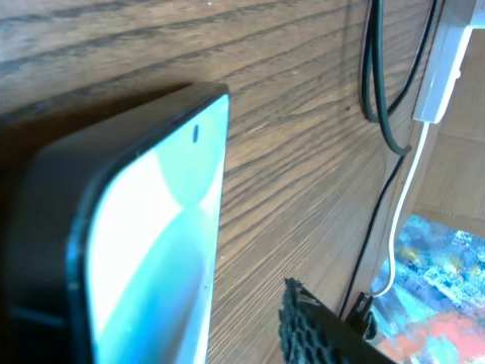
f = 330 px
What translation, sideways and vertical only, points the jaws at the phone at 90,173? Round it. left by 0.02 meters / up by 0.05 meters
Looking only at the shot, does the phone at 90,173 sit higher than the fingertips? yes
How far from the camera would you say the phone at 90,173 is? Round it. 0.04 meters
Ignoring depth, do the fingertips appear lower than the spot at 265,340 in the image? no
